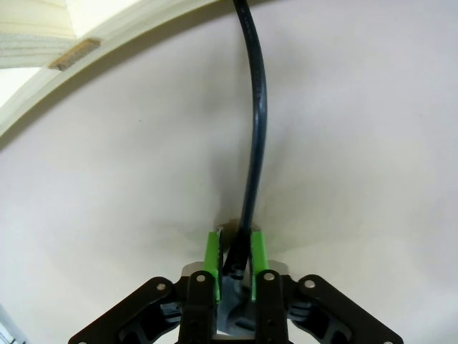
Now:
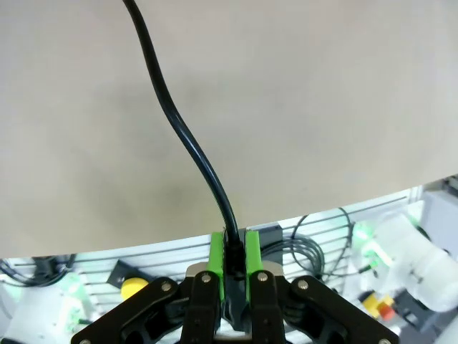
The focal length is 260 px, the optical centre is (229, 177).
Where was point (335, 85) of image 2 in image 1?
out of view
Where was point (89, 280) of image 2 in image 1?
out of view
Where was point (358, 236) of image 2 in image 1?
out of view
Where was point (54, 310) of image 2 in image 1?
out of view
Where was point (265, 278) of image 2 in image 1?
on the gripper
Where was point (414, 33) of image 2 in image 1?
out of view
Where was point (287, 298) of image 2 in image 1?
on the gripper
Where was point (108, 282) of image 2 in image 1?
out of view
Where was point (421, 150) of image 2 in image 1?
out of view
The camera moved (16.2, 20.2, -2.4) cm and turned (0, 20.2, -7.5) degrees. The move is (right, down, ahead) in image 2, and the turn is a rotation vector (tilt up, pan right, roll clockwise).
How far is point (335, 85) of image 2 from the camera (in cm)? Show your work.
In image 1: out of view, so can't triangulate
Depth ≈ 26.2 cm
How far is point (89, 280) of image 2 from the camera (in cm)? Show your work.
In image 1: out of view, so can't triangulate
Depth ≈ 44.3 cm
